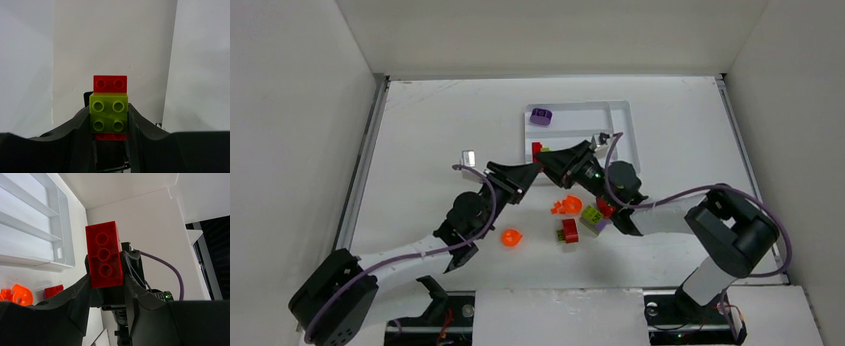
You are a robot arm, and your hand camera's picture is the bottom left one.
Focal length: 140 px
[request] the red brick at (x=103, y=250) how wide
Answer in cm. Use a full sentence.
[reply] The estimated width of the red brick at (x=103, y=250) is 3.3cm.
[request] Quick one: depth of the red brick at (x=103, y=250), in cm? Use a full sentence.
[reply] The camera sees the red brick at (x=103, y=250) at a depth of 14.1cm.
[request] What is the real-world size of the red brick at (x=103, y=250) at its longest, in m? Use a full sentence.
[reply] Tip to tip, the red brick at (x=103, y=250) measures about 0.064m.
